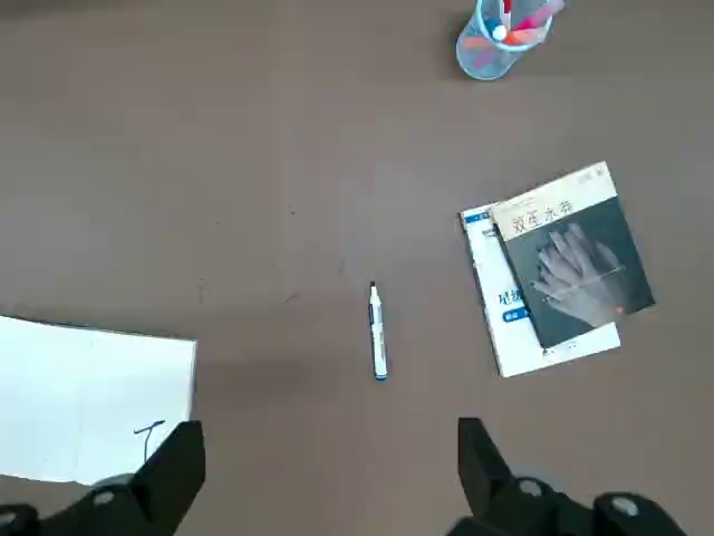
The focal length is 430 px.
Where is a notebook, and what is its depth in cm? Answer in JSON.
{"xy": [89, 403], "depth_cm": 58.3}
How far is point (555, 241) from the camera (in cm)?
58.0
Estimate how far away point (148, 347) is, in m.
0.586
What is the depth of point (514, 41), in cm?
50.3
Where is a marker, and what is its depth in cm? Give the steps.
Location: (377, 332)
Opposite edges: (374, 281), (381, 379)
Apparent span = sqrt((381 - 374)**2 + (379 - 281)**2) = 98 px
Actual span ~ 13.6 cm
Distance from the camera = focal length * actual span / apparent span = 430 * 13.6 / 98 = 59.7 cm
